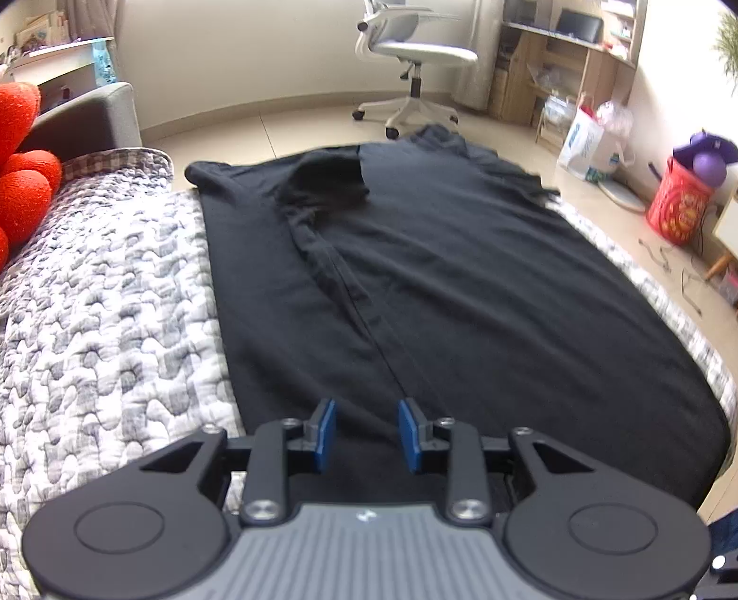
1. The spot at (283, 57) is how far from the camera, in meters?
~1.70 meters.
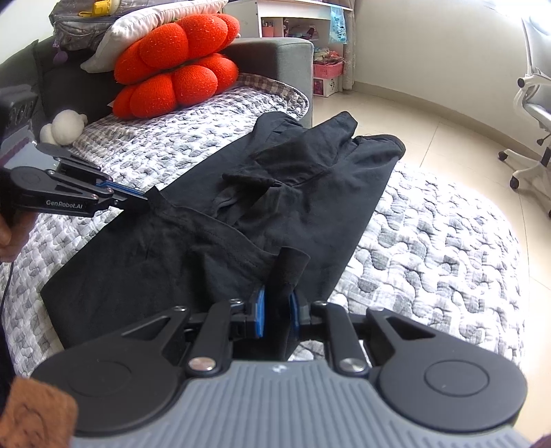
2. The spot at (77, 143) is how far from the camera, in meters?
~0.52 meters.
